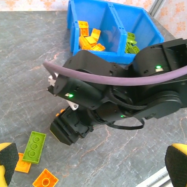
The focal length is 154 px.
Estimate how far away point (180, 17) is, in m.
0.80
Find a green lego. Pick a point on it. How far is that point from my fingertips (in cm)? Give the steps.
Where the fingertips would meet: pixel (91, 150), depth ≈ 9.4 cm
Green lego: pixel (34, 147), depth ≈ 31.7 cm
Forward = object depth - fingertip depth = 31.7 - 9.4 = 22.3 cm
Right of the fingertips ≈ -11.7 cm
Down from the fingertips ≈ 7.6 cm
Straight-line distance = √(forward² + right² + down²) = √(22.3² + (-11.7)² + 7.6²) = 26.3 cm
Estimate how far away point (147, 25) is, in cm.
58.7
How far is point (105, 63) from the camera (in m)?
0.20
